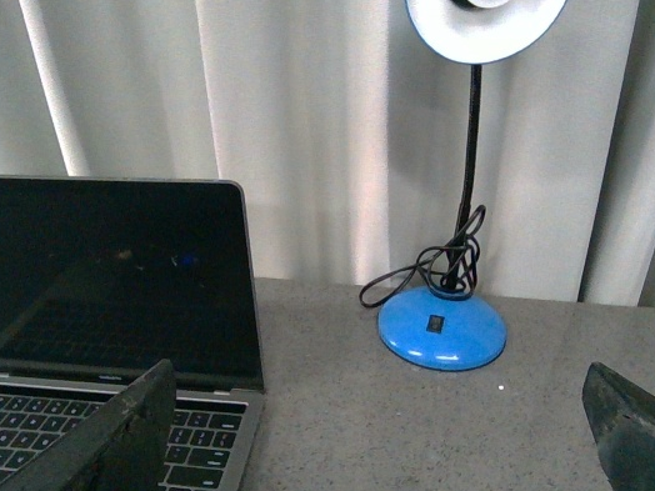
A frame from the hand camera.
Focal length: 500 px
what is distance between the blue desk lamp near <443, 327> and point <360, 406>
Report lengths in cm. No need to be exact. 12 cm
What distance is the blue desk lamp near <443, 327> from the camera at? Report lengths in cm. No need to be exact. 51 cm
From the camera, how far is point <218, 45>? Report lengths in cm. No need to be exact. 52 cm
How far away from the viewer does point <631, 206> sit? Report lengths in cm. No need to be exact. 54 cm
